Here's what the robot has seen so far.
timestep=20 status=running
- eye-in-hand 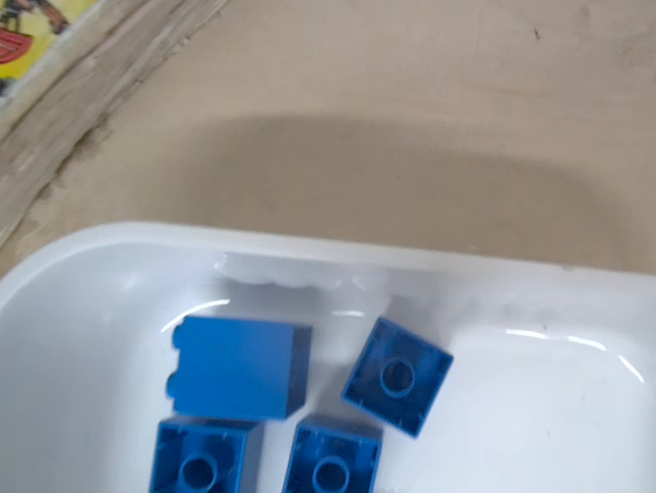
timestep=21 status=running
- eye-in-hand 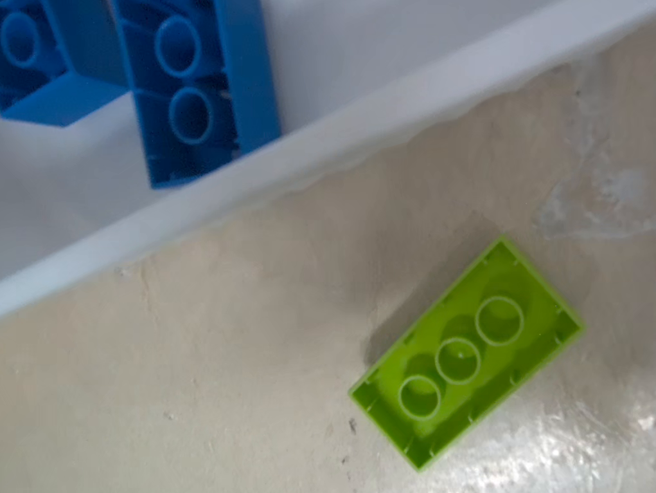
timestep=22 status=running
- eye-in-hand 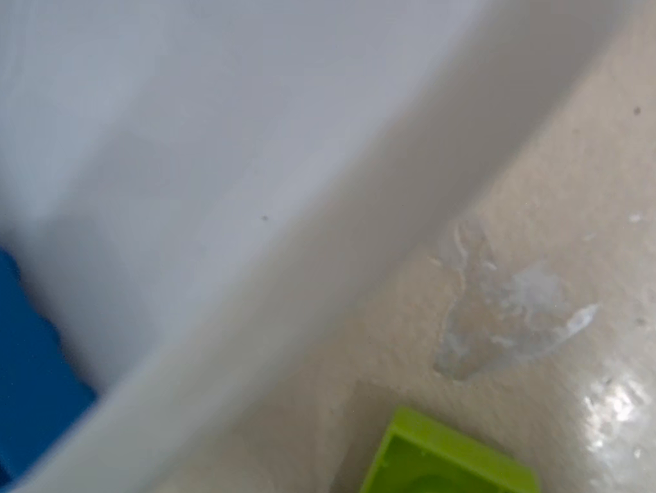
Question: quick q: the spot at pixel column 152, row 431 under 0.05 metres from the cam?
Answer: no

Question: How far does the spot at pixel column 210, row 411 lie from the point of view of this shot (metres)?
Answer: 0.107 metres

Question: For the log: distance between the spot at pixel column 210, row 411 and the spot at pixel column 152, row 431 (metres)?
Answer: 0.017 metres

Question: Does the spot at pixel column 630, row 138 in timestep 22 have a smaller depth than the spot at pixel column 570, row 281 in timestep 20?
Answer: yes

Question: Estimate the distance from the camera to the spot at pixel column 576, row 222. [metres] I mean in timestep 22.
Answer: 0.077 metres

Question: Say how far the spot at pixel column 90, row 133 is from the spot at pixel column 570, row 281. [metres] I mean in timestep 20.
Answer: 0.204 metres

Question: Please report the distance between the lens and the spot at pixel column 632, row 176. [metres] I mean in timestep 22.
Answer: 0.073 metres

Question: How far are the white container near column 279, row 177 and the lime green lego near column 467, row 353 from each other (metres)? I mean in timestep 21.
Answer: 0.077 metres

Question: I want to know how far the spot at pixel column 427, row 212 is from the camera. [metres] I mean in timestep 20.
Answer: 0.187 metres

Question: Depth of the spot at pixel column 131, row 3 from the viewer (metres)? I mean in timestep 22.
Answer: 0.098 metres

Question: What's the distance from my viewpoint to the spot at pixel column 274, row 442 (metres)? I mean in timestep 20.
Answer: 0.180 metres

